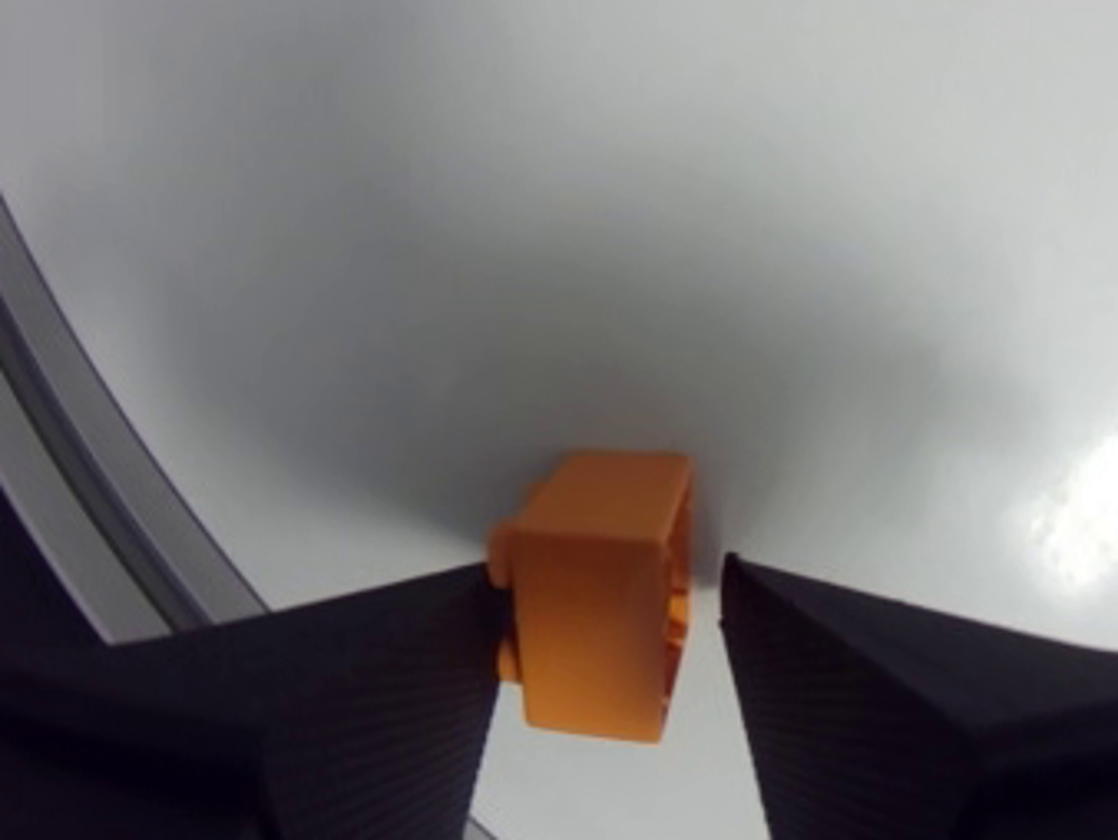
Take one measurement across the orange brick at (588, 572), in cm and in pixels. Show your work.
Actual span ≈ 4.3 cm
Edges: (584, 737), (592, 452)
Span in pixels = sqrt((592 - 584)^2 + (737 - 452)^2) = 285 px
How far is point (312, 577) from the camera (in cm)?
13.6
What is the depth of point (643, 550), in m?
0.094
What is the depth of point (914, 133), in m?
0.099
